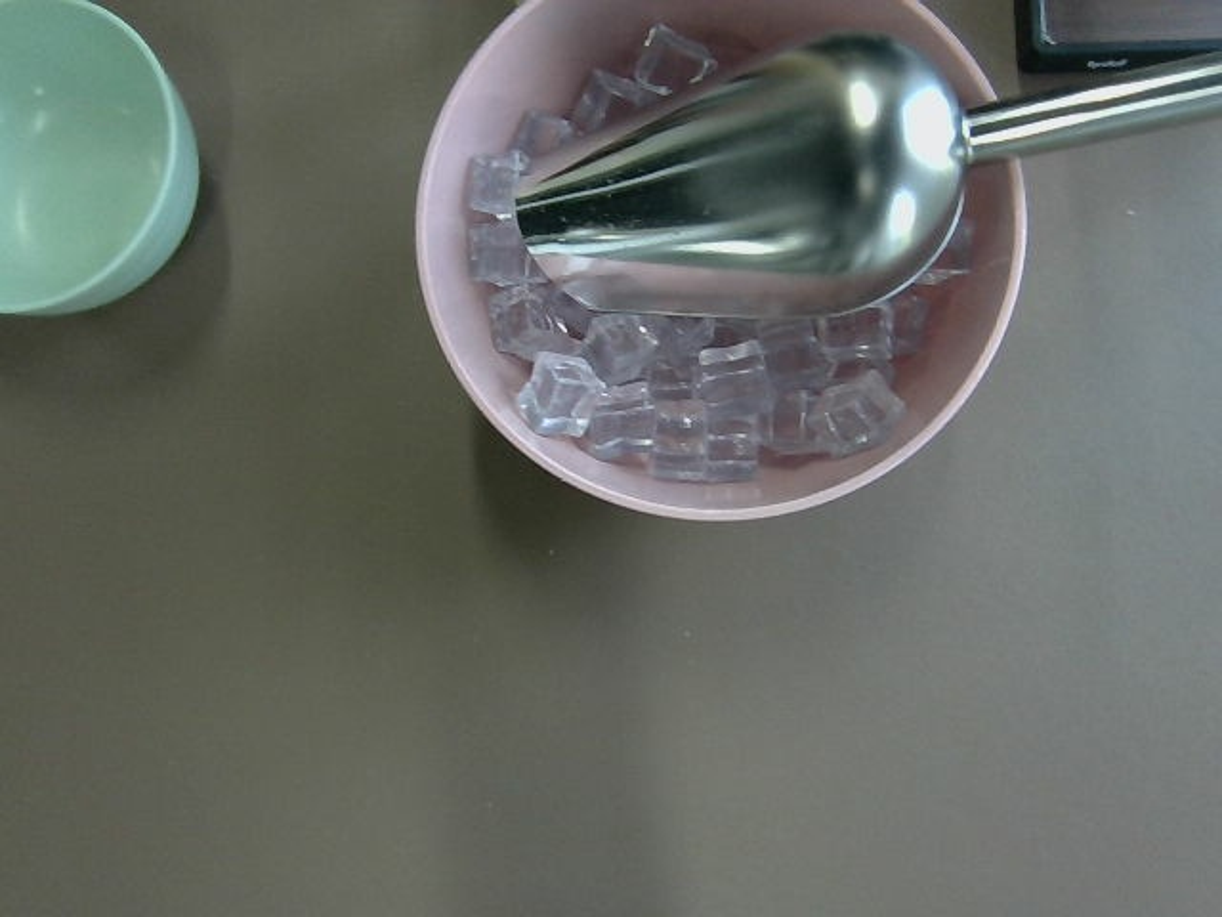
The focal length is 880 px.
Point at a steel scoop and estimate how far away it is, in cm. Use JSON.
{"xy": [795, 190], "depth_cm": 27.7}
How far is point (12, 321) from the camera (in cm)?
40.8
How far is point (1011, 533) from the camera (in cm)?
36.4
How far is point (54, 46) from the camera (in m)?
0.384
